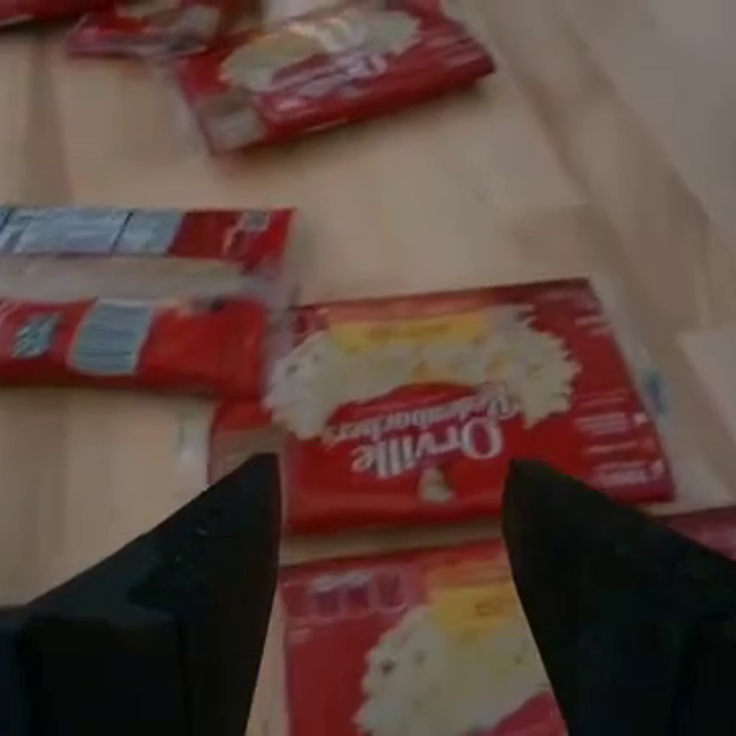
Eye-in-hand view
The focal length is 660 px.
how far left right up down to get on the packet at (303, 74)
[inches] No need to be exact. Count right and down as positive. -1, -3
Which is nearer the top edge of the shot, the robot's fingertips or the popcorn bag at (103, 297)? the popcorn bag at (103, 297)
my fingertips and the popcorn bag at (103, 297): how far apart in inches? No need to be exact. 8
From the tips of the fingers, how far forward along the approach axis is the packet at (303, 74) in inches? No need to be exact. 12
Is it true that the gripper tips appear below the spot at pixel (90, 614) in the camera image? no
